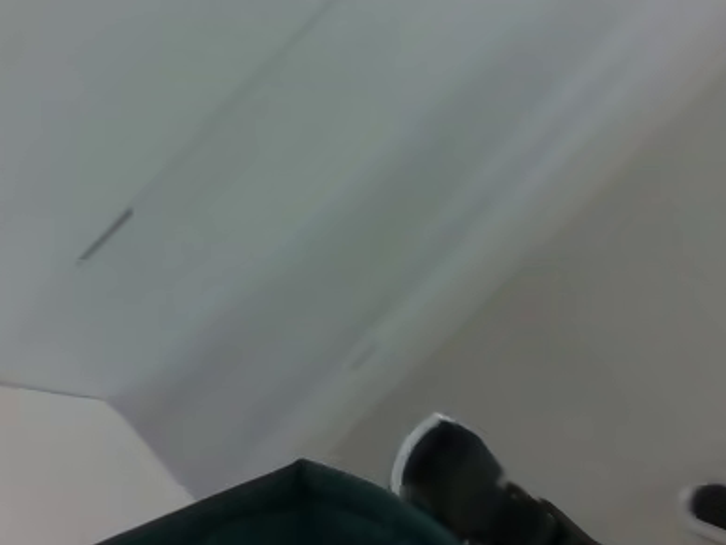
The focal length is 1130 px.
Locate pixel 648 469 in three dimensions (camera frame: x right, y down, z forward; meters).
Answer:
(0.387, 0.268, 1.613)

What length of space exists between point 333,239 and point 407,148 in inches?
4.11

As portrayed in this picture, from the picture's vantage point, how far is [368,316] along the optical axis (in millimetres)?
1255

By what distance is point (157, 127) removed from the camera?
2.034 ft

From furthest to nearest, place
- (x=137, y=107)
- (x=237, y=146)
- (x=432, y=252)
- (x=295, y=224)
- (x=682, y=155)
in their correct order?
(x=682, y=155) → (x=432, y=252) → (x=295, y=224) → (x=237, y=146) → (x=137, y=107)

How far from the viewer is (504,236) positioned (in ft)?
4.664

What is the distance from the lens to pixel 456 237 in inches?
49.74

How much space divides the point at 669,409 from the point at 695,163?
343mm

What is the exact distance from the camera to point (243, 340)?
1.009m

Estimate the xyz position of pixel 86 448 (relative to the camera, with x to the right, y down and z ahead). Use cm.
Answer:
(-19.2, 12.3, 78.7)

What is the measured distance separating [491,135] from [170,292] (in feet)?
1.280

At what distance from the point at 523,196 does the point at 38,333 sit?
2.456 feet

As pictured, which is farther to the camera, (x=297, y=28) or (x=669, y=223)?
(x=669, y=223)

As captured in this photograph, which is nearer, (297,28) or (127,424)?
(297,28)

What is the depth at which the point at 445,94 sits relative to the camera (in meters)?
0.893

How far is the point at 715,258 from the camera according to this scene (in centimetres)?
162.1

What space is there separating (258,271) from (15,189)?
35.3 cm

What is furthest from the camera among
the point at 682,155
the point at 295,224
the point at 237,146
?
the point at 682,155

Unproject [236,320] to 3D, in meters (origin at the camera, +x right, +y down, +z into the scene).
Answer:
(-0.107, 0.040, 0.955)

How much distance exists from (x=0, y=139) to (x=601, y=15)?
646mm

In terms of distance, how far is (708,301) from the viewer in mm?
1620

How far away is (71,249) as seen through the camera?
2.162 feet

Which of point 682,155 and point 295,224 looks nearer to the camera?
point 295,224
